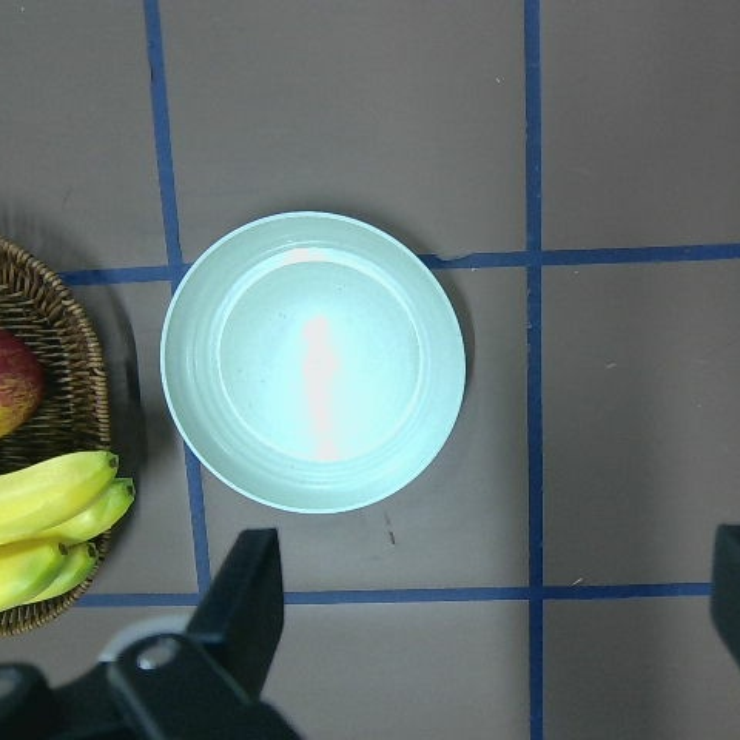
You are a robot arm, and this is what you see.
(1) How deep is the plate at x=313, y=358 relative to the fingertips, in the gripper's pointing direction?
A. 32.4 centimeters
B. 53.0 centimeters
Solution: A. 32.4 centimeters
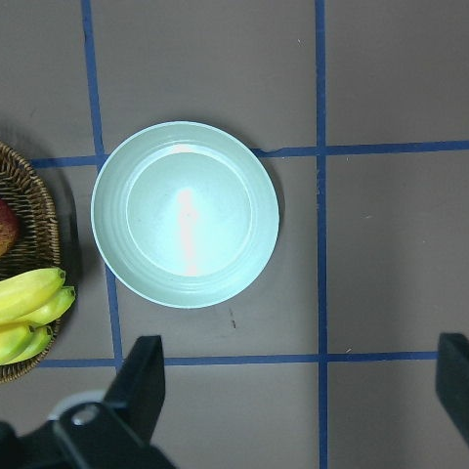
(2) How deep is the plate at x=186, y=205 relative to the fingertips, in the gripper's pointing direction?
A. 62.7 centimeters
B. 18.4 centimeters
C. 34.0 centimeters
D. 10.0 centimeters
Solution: C. 34.0 centimeters
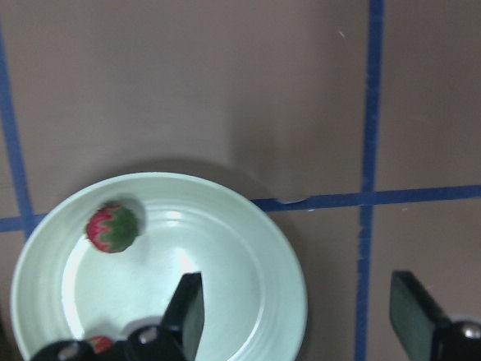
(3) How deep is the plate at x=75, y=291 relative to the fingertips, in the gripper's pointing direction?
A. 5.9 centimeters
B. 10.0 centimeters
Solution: B. 10.0 centimeters
